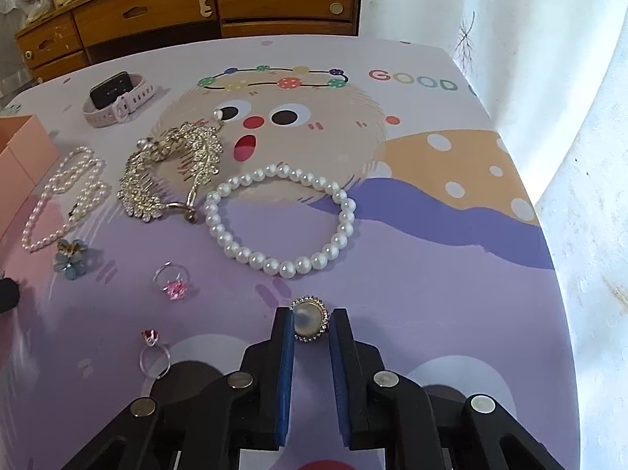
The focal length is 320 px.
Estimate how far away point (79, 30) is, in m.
0.62
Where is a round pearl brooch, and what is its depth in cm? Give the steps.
Pixel: (309, 320)
Opposite edges: (307, 297), (314, 339)
Size in the image = sqrt((314 - 307)^2 + (339 - 297)^2) = 43 px
Physical size ≈ 1.9 cm
Depth = focal length * physical size / size in the image = 320 * 1.9 / 43 = 14.1 cm
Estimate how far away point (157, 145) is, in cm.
20.0
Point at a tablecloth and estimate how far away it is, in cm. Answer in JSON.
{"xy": [424, 280], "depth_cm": 14.7}
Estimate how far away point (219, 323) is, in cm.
13.6
